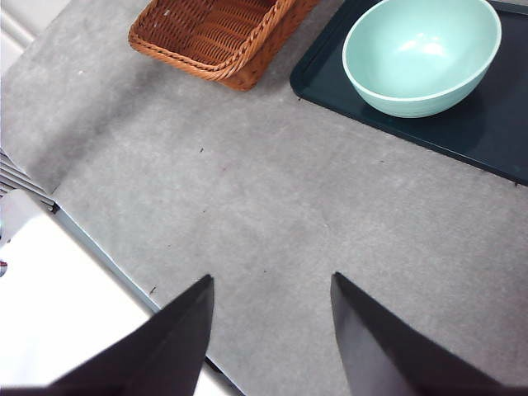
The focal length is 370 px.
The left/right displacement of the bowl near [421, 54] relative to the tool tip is 143 millimetres to the right.
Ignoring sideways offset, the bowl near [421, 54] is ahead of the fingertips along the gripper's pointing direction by 278 millimetres.
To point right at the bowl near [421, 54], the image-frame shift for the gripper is up.
